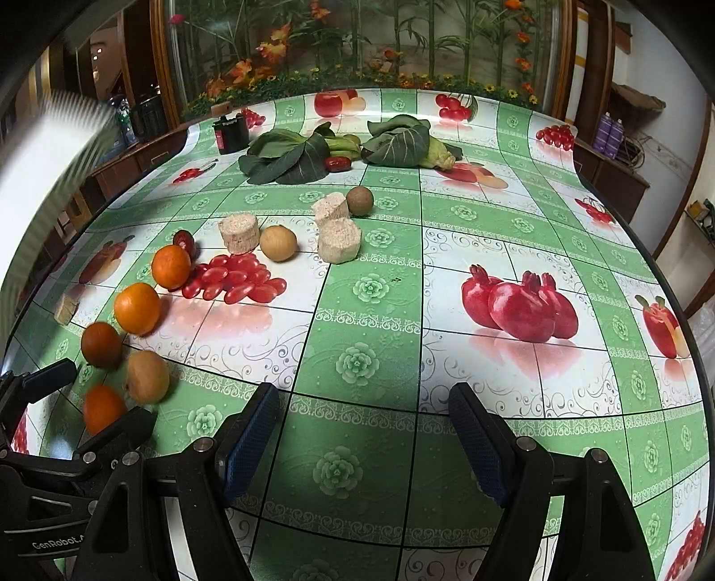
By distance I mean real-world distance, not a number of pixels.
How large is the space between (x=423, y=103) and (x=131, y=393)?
0.51 m

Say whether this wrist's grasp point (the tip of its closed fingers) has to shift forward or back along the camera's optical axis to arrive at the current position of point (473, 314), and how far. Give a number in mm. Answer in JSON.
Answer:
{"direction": "forward", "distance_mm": 20}

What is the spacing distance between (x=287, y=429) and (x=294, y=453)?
12 millimetres

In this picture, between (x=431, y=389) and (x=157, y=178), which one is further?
(x=157, y=178)

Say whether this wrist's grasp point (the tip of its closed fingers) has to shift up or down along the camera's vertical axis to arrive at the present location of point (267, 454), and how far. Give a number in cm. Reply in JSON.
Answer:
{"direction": "down", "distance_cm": 2.3}

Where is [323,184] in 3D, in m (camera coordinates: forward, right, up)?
(0.247, -0.035, 0.131)

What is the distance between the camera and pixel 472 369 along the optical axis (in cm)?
12.8

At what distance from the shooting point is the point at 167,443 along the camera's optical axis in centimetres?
10.3

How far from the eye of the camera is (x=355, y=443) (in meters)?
0.11

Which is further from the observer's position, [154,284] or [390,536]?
[154,284]

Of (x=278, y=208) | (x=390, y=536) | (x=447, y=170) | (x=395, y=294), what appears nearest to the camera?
(x=390, y=536)

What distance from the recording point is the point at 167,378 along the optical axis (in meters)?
0.12

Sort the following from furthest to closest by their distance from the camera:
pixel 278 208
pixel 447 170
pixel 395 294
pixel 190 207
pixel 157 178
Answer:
pixel 157 178
pixel 447 170
pixel 190 207
pixel 278 208
pixel 395 294

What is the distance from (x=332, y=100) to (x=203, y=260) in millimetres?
381

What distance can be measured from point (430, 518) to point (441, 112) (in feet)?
1.64

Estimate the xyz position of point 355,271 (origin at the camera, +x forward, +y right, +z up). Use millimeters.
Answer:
(169, -2, 28)

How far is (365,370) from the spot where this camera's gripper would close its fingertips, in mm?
12

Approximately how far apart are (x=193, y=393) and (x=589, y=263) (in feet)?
1.03

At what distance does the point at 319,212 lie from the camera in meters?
0.19

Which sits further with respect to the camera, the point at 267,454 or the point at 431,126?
the point at 431,126

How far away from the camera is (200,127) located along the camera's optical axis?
1.357 feet

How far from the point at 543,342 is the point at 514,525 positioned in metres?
0.12

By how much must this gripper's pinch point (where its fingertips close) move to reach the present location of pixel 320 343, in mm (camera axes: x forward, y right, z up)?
(10, -21, 24)

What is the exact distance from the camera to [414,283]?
0.16m

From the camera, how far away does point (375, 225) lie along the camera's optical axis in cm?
19.9

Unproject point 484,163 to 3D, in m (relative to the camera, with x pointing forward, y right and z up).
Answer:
(0.304, 0.170, 0.210)

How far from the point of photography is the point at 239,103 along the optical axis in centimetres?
86.0
